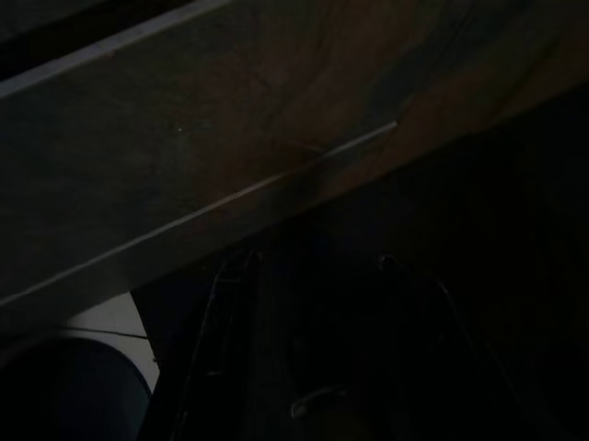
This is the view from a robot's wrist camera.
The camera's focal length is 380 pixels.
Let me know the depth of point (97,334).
0.606 metres
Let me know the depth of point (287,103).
0.285 metres
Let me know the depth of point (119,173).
0.265 metres
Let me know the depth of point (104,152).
0.236 metres
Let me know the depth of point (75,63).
0.168 metres
